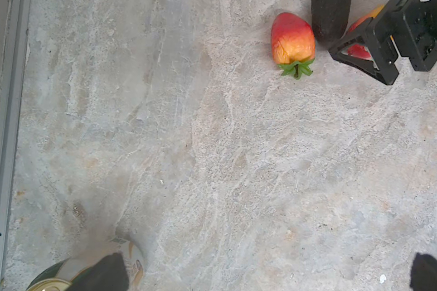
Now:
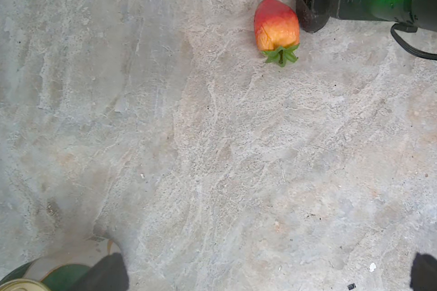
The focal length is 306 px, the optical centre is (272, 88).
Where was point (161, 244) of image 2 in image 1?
[178, 247]
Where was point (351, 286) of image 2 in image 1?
out of view
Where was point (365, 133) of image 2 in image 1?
[378, 146]
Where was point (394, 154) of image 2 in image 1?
[406, 168]
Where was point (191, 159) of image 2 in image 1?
[208, 167]
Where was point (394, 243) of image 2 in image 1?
[404, 255]
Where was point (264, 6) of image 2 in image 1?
[280, 20]
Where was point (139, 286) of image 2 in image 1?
[157, 287]
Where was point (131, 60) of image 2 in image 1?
[153, 70]
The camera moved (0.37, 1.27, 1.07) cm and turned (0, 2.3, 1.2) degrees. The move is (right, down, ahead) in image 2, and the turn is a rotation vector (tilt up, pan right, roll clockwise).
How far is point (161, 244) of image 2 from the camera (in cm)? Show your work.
Same point in image 1: (178, 247)
Lens distortion: small, but non-square pixels can throw off triangulation
Depth ≈ 31.6 cm
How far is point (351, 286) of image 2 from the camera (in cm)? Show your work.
Same point in image 1: out of view, so can't triangulate
Depth ≈ 32.5 cm
